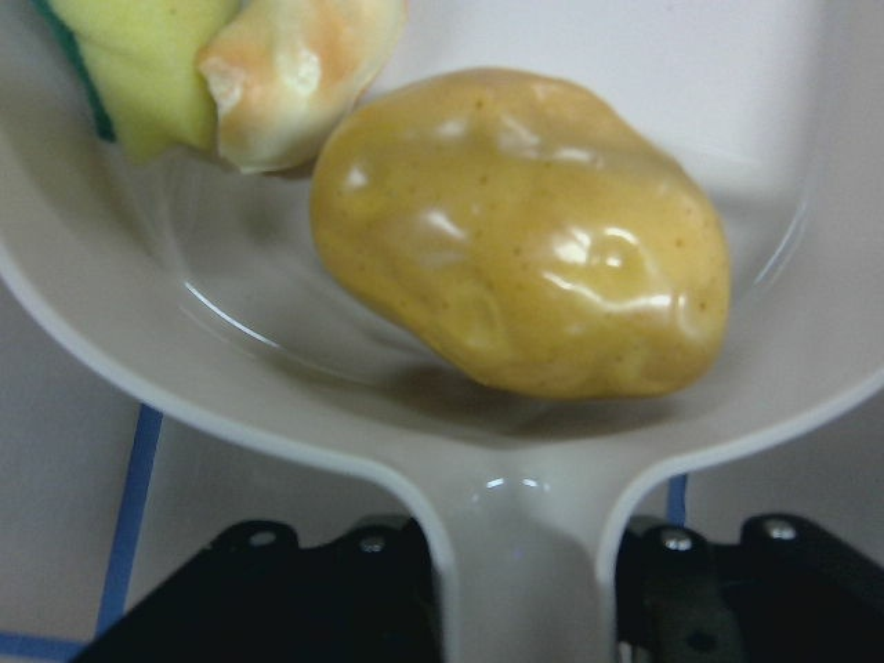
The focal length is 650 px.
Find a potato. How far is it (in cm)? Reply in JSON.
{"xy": [489, 206], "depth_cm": 13.6}
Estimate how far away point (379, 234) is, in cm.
14.4
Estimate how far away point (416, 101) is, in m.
0.15
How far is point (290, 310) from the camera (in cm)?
17.9
